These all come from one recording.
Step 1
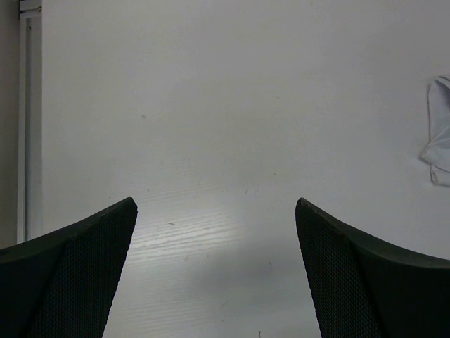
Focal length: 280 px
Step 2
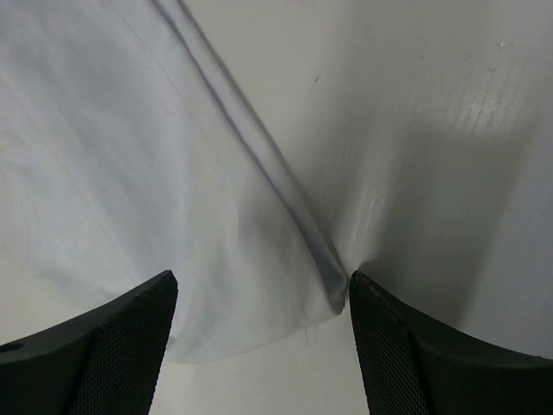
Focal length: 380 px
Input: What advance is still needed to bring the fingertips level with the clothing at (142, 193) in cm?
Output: About 6.7 cm
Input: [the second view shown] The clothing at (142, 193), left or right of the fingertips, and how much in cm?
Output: 6.8 cm to the left
